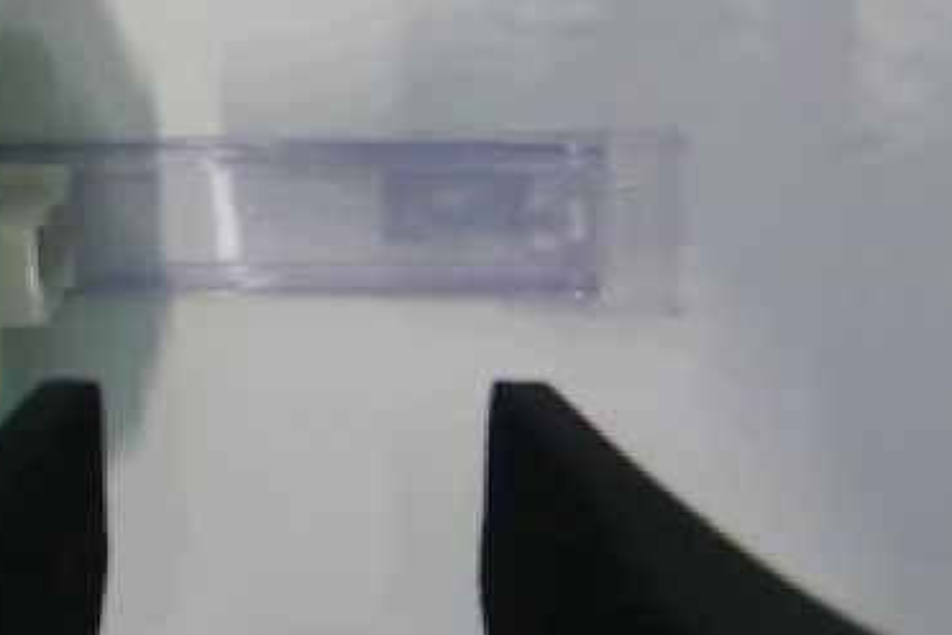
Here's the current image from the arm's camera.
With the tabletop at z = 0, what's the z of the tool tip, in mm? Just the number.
149
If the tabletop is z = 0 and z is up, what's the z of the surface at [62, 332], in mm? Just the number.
0
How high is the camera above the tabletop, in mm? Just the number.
261
